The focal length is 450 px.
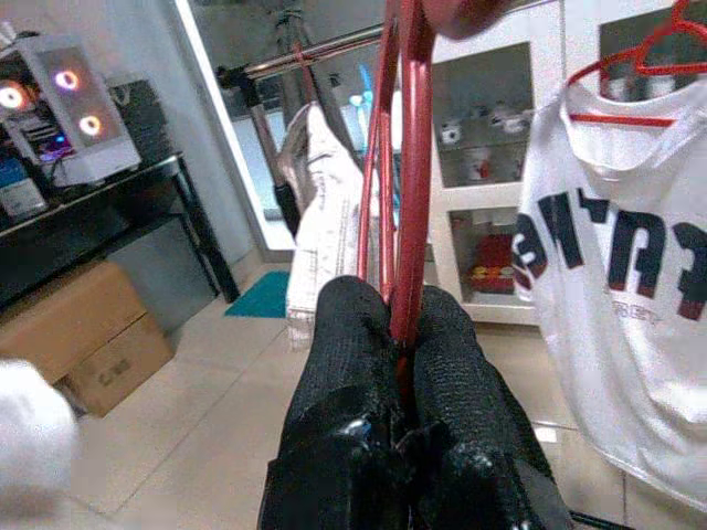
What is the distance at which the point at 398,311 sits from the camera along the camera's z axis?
7.5cm

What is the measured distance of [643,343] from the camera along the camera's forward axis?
0.501 meters

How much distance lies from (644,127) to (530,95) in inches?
26.44

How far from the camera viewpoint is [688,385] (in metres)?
0.474

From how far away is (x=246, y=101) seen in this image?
618mm

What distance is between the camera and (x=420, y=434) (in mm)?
62

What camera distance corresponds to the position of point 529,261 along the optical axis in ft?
2.116

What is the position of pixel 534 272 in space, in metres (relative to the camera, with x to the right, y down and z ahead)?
(0.263, 0.017, 0.644)

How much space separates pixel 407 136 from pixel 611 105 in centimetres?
48.6

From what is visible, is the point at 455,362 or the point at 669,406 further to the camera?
the point at 669,406

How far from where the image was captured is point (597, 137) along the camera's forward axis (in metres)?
0.477

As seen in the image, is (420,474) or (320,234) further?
(320,234)

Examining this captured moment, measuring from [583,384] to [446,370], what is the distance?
640 mm

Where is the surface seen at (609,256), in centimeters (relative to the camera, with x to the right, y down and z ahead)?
(29.5, -0.4, 51.0)

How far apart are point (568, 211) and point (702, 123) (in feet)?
0.619

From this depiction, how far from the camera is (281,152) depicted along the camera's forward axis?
2.149 feet

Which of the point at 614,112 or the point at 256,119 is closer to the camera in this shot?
the point at 614,112
